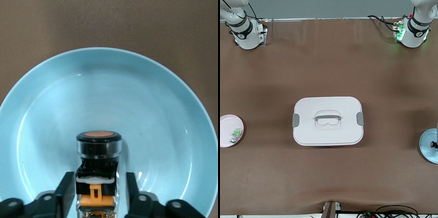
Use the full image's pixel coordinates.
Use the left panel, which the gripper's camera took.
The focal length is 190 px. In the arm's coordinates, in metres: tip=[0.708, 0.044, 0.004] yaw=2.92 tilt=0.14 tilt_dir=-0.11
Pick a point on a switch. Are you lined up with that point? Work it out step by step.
Switch: pixel (99, 145)
Spot straight below the gripper: (99, 189)
Gap right in the image: about 0.007 m
Gap up in the image: about 0.047 m
Image right, in the arm's axes = (cos(yaw), sin(yaw)) = (cos(2.92), sin(2.92)) = (-0.976, 0.220)
Image up, in the arm's axes = (-sin(yaw), cos(yaw)) = (-0.220, -0.976)
Move = gap right * image right + gap up * image up = 0.007 * (-0.976, 0.220) + 0.047 * (-0.220, -0.976) = (-0.017, -0.044) m
Goal = tip + move = (0.708, 0.044) + (-0.017, -0.044) = (0.691, 0.000) m
Distance to move = sqrt((-0.017)^2 + (-0.044)^2) = 0.047 m
Lined up (within 0.02 m)? 0.047 >= 0.02, so no
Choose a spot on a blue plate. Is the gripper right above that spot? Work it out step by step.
Blue plate: pixel (100, 82)
Spot straight below the gripper: (99, 189)
Gap right in the image: about 0.003 m
Gap up in the image: about 0.091 m
Image right, in the arm's axes = (cos(yaw), sin(yaw)) = (cos(2.92), sin(2.92)) = (-0.976, 0.220)
Image up, in the arm's axes = (-sin(yaw), cos(yaw)) = (-0.220, -0.976)
Move = gap right * image right + gap up * image up = 0.003 * (-0.976, 0.220) + 0.091 * (-0.220, -0.976) = (-0.023, -0.088) m
Goal = tip + move = (0.708, 0.044) + (-0.023, -0.088) = (0.685, -0.044) m
Distance to move = sqrt((-0.023)^2 + (-0.088)^2) = 0.091 m
Lined up (within 0.02 m)? 0.091 >= 0.02, so no
